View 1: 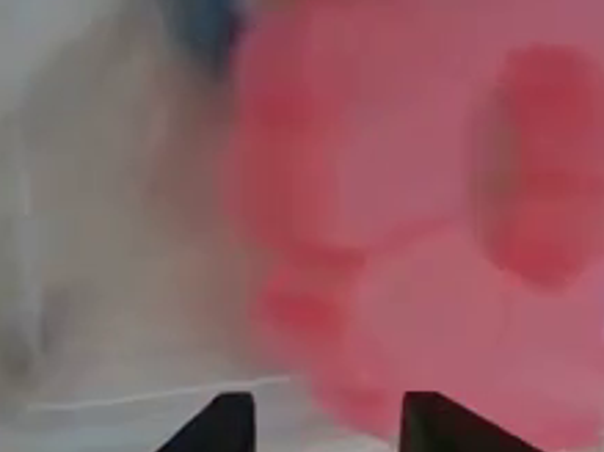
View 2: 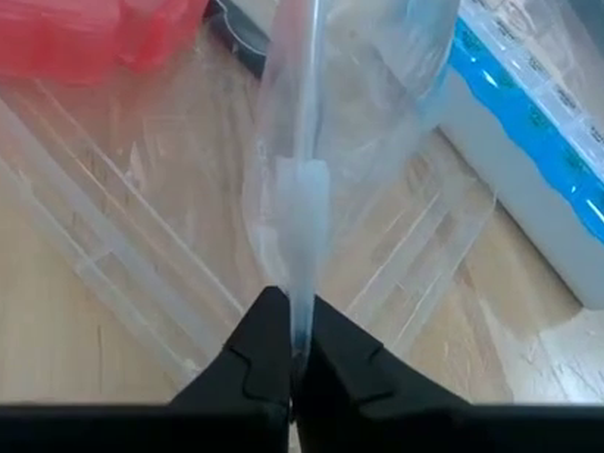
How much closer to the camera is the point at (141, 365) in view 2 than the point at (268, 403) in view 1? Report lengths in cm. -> 6.0 cm
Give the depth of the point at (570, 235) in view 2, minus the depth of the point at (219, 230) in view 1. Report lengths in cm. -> 6.5 cm
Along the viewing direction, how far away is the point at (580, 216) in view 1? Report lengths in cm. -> ~19.0 cm
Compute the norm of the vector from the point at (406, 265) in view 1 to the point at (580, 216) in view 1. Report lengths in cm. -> ~5.1 cm
